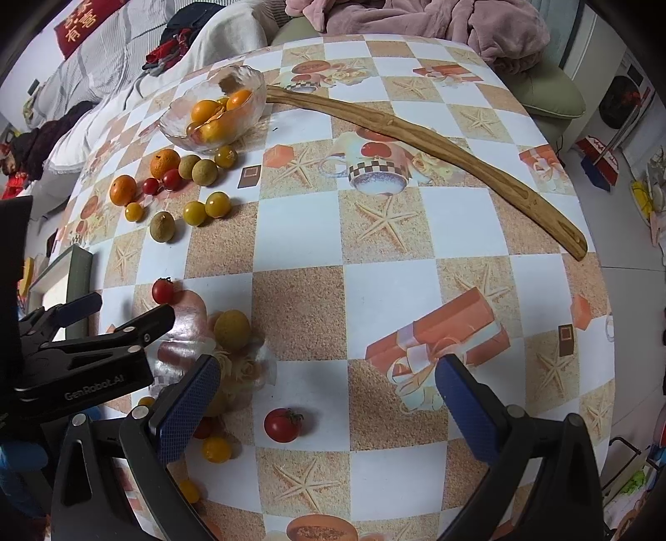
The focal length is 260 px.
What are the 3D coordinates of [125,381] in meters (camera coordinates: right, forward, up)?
(-0.093, 0.085, -0.045)

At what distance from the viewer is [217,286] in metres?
0.19

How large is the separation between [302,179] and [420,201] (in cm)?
9.9

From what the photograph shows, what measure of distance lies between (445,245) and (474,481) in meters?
0.18

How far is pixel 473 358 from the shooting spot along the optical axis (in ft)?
0.49

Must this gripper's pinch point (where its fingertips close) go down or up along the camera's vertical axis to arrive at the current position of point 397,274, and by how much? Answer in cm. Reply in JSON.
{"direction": "up", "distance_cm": 4.3}

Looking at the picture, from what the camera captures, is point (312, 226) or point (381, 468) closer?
point (381, 468)

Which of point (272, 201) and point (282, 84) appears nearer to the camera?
point (272, 201)

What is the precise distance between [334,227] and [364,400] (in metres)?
0.12

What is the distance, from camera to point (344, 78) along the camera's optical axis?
245mm

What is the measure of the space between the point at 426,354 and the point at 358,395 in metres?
0.05

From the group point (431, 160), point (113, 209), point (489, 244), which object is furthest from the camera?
point (113, 209)

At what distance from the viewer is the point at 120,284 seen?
204 millimetres

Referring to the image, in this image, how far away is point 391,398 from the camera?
0.490 ft

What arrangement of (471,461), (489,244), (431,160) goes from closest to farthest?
(471,461) → (489,244) → (431,160)

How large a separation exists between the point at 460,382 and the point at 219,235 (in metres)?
0.20

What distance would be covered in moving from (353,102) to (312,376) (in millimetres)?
272

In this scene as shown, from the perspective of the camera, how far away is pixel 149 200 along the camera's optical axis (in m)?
0.23

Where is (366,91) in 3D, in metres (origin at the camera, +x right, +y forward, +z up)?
(0.045, 0.232, 0.222)

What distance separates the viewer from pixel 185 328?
0.18 meters

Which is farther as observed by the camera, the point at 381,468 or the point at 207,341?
the point at 207,341

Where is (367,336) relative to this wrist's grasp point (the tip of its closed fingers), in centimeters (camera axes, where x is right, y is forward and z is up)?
(2.5, 3.3, 0.3)

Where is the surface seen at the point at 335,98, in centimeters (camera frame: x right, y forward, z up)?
(1.0, 23.5, 21.1)

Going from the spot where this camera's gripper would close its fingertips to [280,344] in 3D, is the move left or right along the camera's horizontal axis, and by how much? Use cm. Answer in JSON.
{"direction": "left", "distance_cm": 3.2}

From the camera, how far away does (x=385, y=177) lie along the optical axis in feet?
0.64

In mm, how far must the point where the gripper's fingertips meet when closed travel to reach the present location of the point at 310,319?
45

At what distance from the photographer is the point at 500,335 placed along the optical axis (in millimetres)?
149
